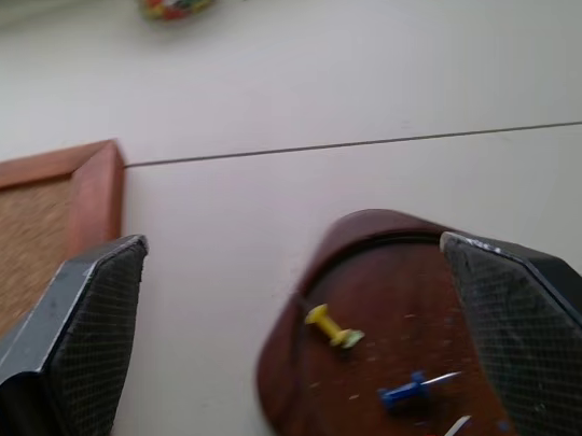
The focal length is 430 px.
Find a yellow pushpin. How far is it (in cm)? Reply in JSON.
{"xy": [333, 328], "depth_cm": 14.2}
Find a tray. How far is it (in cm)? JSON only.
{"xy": [282, 369], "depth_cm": 13.6}
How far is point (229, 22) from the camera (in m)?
0.288
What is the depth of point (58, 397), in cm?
6.0
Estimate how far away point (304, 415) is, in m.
0.128
